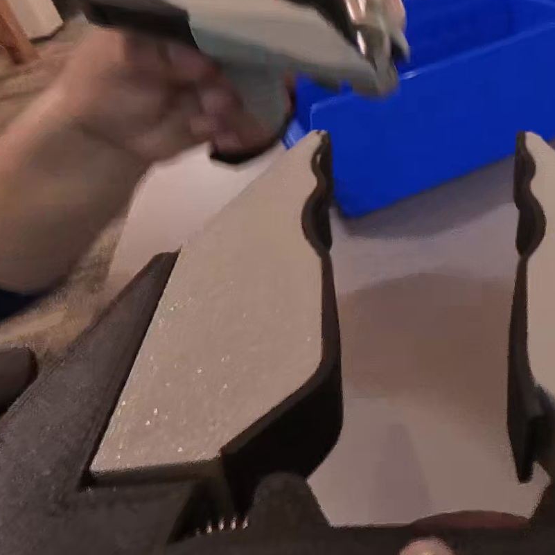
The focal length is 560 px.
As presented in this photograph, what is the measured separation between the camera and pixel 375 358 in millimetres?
318

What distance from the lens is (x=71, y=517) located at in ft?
0.226

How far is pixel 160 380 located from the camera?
0.080 meters

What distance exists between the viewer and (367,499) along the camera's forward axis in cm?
26.1

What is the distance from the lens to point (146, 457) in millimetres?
72

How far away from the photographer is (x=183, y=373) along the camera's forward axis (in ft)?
0.264

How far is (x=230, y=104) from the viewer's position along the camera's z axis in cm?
25.6

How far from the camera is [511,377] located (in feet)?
0.259

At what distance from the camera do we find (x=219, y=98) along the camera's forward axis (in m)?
0.255
